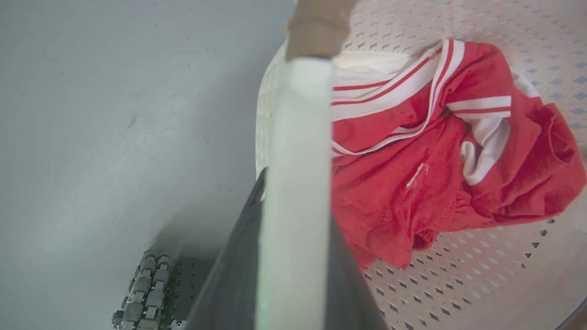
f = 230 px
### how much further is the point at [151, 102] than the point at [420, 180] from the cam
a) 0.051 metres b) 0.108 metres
b

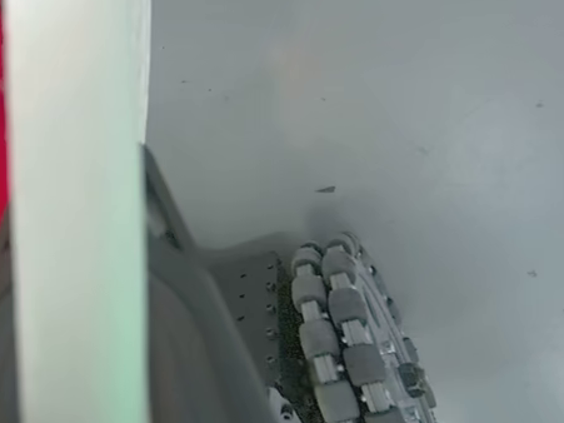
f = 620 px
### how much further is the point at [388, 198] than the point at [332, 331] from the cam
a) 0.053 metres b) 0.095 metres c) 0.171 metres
b

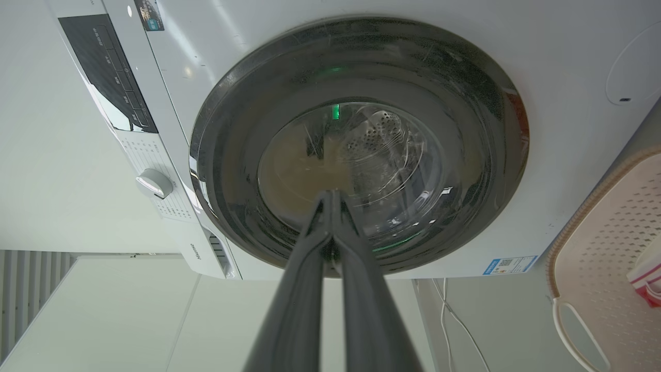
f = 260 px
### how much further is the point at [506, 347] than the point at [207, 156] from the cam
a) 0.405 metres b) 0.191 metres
a

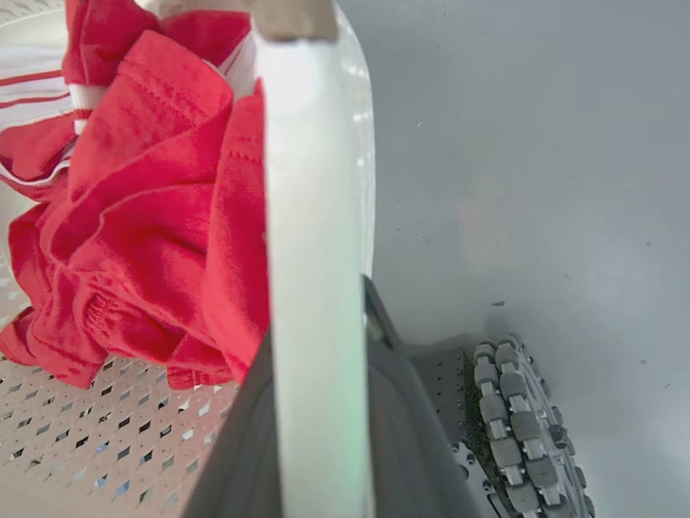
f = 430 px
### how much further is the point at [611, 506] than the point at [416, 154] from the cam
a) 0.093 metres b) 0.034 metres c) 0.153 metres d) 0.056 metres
a

